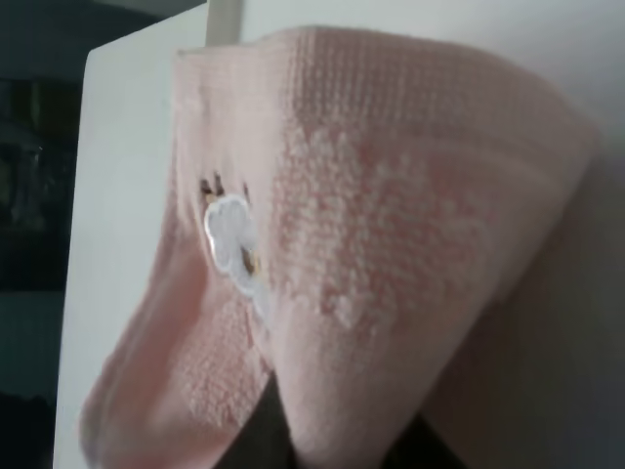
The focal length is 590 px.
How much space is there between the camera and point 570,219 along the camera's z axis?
0.108 m

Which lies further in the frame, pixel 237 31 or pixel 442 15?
pixel 237 31

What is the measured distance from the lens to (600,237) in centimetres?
10.4

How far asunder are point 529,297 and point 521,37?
0.050 metres

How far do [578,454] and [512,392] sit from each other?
16 millimetres

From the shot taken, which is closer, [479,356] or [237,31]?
[479,356]

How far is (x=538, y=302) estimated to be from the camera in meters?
0.115

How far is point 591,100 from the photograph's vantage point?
10.4 cm

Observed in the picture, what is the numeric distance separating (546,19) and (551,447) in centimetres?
8.0

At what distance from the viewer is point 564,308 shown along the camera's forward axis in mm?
110

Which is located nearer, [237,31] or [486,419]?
[486,419]

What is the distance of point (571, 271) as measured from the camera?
0.108 metres

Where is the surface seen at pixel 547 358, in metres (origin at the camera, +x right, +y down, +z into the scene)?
(0.044, 0.023, 0.113)

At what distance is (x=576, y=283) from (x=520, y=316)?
14mm

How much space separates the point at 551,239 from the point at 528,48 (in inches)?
1.45

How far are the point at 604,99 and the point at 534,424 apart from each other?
6.2cm

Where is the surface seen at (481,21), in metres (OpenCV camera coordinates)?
(0.035, -0.045, 0.124)

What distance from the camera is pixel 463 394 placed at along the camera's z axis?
132 millimetres

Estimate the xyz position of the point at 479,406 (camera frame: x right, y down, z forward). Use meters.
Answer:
(0.035, 0.036, 0.128)

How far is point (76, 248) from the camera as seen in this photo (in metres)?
0.501

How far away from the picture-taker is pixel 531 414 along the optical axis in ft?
0.383
